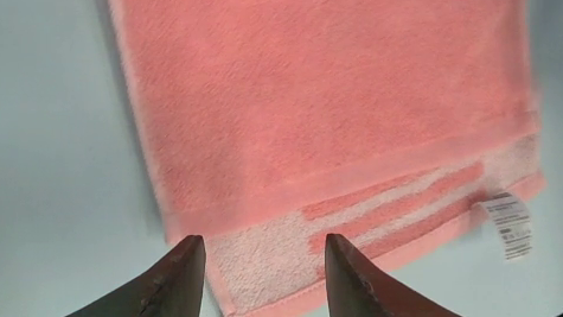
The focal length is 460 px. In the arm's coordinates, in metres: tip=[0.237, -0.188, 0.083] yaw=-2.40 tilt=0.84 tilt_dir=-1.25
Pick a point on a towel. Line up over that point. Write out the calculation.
Towel: at (326, 67)
Spot straight below the gripper: (204, 205)
Offset right in the image: about 0.061 m
Offset up in the image: about 0.062 m
Image right, in the arm's axes = (cos(yaw), sin(yaw)) = (cos(-2.40), sin(-2.40)) = (-0.737, -0.675)
Image up, in the arm's axes = (-sin(yaw), cos(yaw)) = (0.675, -0.737)
Move = offset right * image right + offset up * image up = 0.061 * (-0.737, -0.675) + 0.062 * (0.675, -0.737) = (-0.003, -0.087) m
New position = tip + move = (0.237, -0.188) + (-0.003, -0.087) = (0.234, -0.275) m
Distance to move = sqrt((-0.003)^2 + (-0.087)^2) = 0.087 m
Lined up before moving (within 0.02 m)? 0.087 >= 0.02, so no
